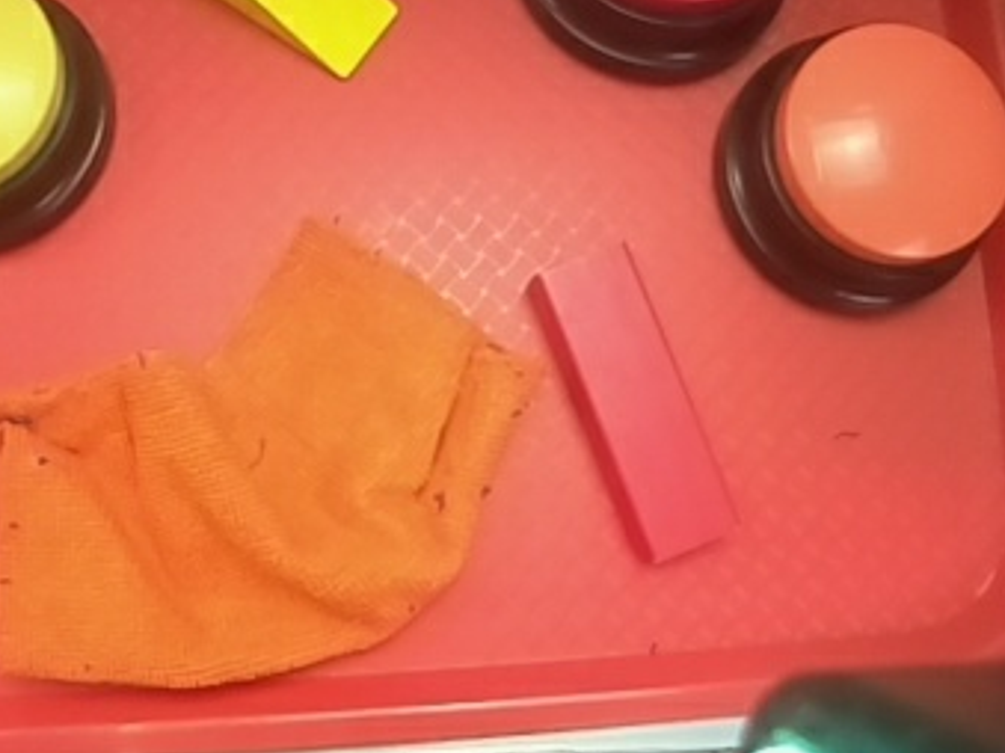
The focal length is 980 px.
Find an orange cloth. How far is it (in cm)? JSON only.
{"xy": [244, 469], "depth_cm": 27.7}
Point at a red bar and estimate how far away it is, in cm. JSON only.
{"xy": [635, 395], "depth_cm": 29.1}
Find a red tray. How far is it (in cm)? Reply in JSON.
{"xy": [881, 558], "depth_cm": 29.9}
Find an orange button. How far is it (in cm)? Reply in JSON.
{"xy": [881, 155], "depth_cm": 27.8}
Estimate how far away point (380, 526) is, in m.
0.278
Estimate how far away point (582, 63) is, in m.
0.308
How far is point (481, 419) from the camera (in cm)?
28.5
